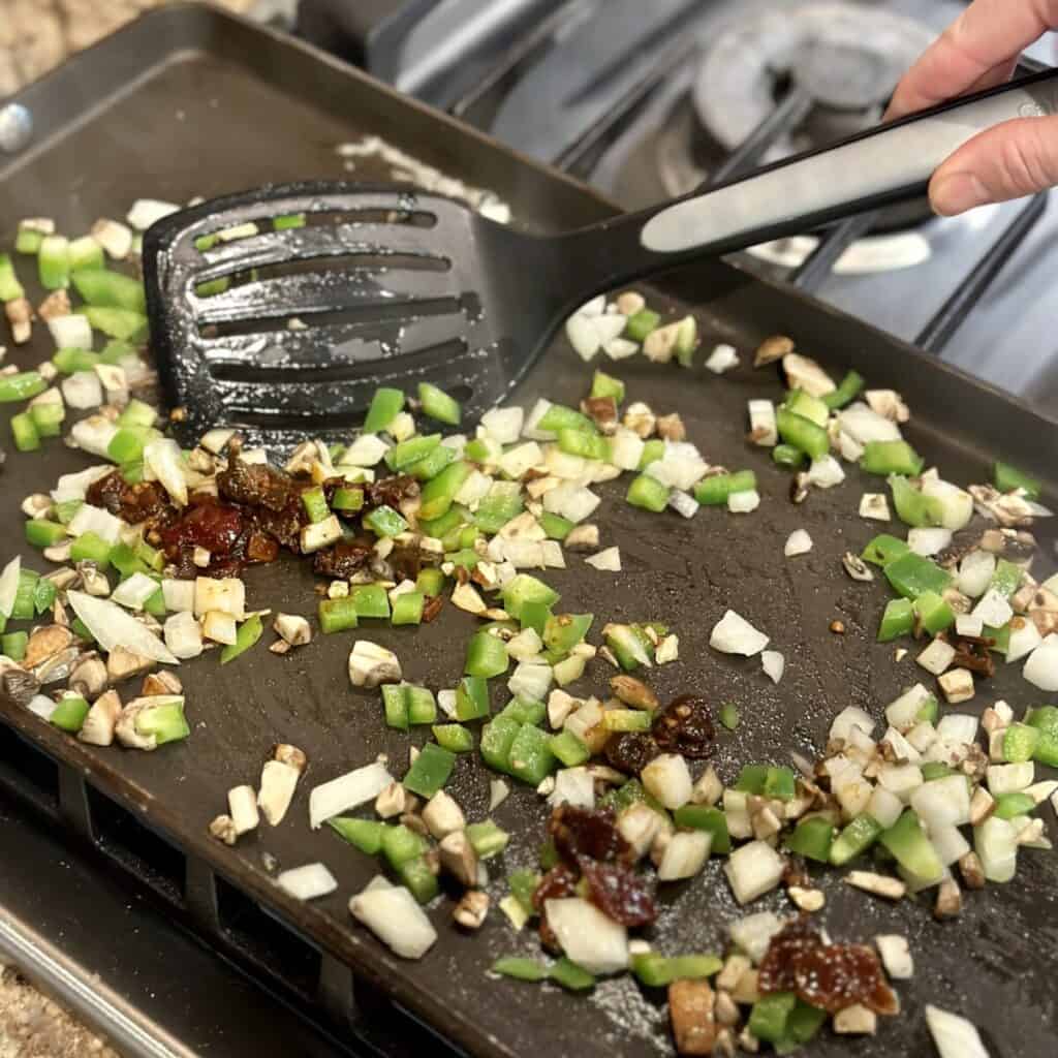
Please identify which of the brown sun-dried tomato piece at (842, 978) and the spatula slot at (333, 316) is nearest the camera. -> brown sun-dried tomato piece
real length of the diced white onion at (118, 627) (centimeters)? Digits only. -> 3.2
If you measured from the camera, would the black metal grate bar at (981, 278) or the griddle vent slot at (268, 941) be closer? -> griddle vent slot
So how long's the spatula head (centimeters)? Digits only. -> 10.8
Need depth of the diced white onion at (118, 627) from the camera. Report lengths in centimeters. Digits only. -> 48.1
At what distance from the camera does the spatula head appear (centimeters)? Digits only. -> 53.1
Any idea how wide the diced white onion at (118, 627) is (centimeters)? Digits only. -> 1.1
